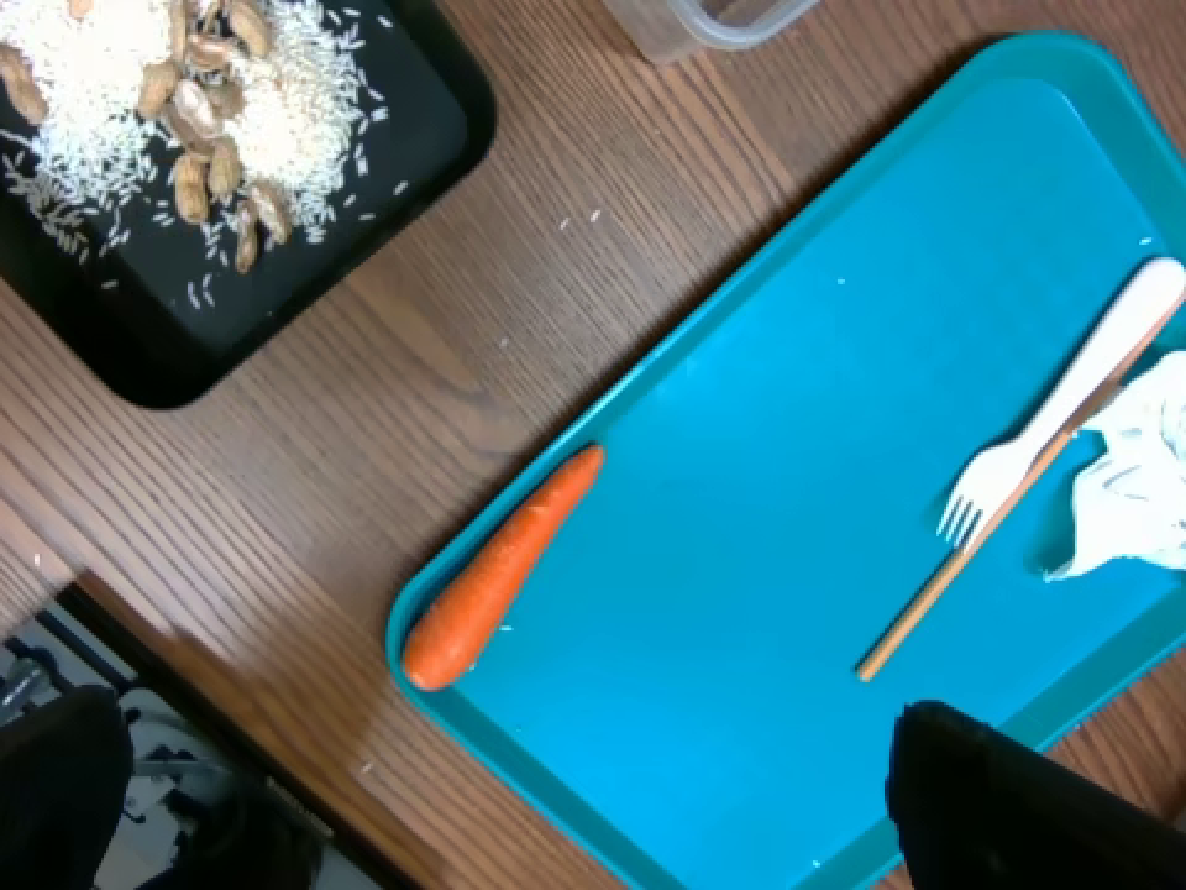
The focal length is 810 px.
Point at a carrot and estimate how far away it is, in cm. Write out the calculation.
Pixel: (450, 634)
Edges: (414, 684), (593, 445)
Size in pixels = √((593 − 414)² + (684 − 445)²) = 299 px
Actual size ≈ 13.5 cm
Distance from the camera = focal length × actual size / size in pixels = 810 × 13.5 / 299 = 36.6 cm
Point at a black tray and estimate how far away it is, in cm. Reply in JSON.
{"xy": [159, 344], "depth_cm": 34.2}
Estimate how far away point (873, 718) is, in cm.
41.7
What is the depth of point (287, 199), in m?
0.325
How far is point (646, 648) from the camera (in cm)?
39.6
